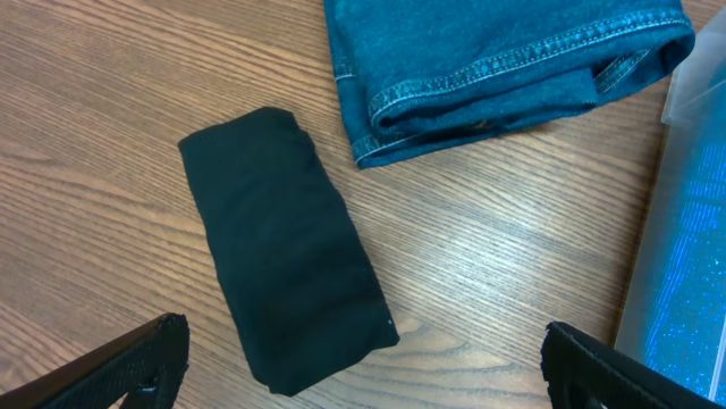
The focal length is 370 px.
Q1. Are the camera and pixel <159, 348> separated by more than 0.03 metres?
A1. Yes

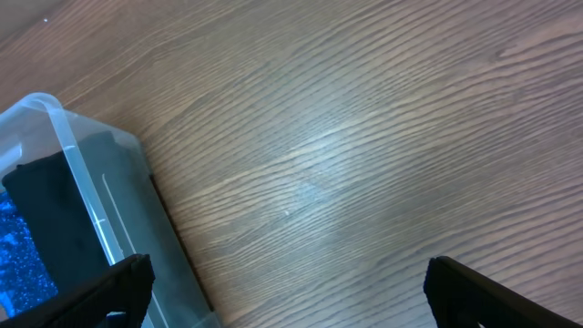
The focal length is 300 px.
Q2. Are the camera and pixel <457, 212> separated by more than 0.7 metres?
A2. No

